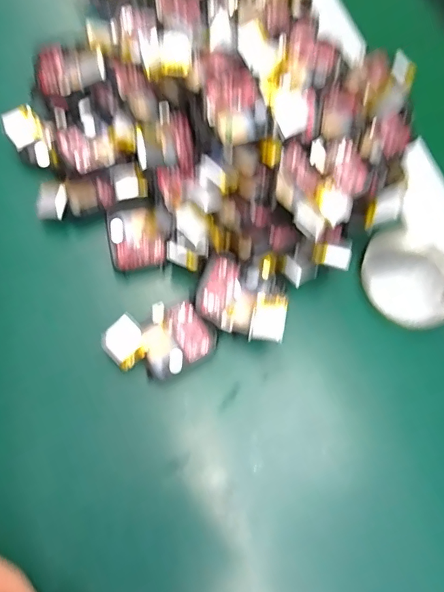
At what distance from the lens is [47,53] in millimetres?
322

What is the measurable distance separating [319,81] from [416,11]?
156.3cm

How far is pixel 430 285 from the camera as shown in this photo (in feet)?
1.002

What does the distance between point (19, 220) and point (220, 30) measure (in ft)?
0.618

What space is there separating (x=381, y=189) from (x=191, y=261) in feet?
0.409

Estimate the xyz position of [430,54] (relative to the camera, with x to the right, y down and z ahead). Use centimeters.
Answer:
(68.6, -79.8, 150.6)

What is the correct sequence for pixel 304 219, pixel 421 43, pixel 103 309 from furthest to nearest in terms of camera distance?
pixel 421 43 > pixel 103 309 > pixel 304 219

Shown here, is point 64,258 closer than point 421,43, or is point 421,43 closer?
point 64,258

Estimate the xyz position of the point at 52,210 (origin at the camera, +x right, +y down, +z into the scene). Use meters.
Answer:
(-0.108, -0.054, 0.291)

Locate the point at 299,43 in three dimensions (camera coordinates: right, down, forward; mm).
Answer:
(50, -162, 294)

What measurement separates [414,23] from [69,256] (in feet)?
5.521

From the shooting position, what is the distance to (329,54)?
0.298m

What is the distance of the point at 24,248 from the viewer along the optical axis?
0.983 feet

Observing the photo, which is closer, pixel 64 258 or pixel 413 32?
pixel 64 258

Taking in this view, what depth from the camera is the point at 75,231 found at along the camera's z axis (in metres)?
0.305

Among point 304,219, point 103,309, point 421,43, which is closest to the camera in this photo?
point 304,219

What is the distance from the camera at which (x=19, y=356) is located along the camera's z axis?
272 millimetres

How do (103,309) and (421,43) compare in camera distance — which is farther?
(421,43)

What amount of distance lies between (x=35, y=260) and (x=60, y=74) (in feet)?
0.430

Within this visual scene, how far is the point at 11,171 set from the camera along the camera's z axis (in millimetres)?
315

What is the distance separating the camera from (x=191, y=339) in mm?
271

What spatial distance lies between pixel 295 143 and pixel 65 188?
0.147 metres

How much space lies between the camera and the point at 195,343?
0.271 metres
